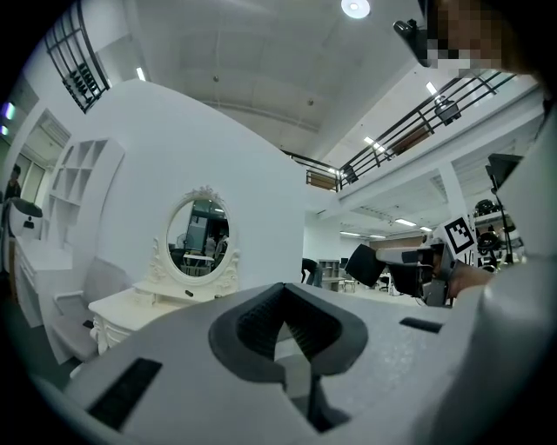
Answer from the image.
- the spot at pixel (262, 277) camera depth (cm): 93.8
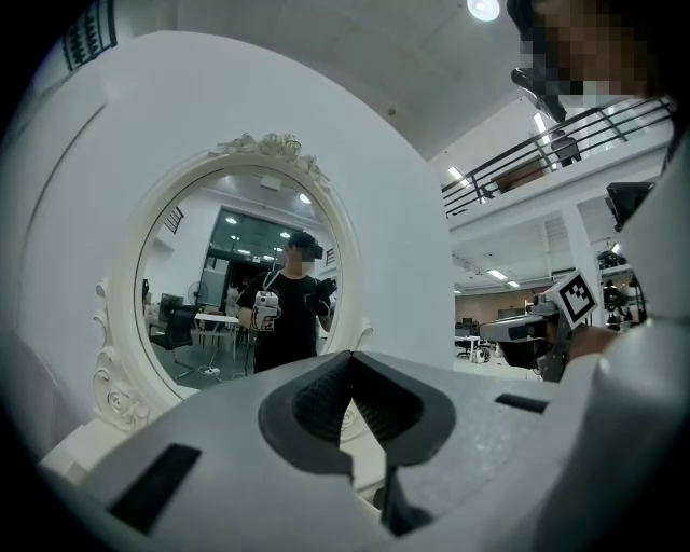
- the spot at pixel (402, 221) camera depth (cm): 57.2
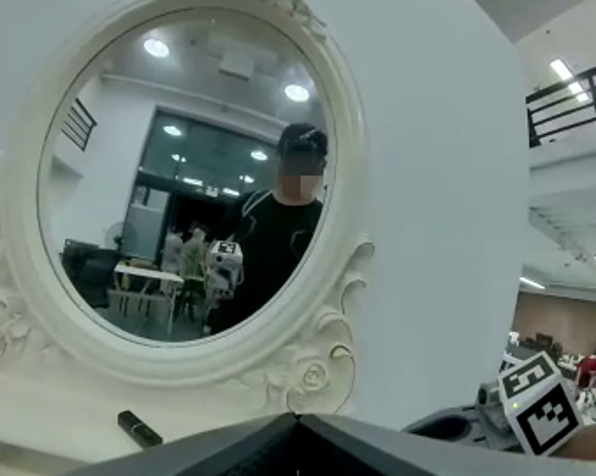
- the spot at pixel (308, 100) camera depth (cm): 44.4
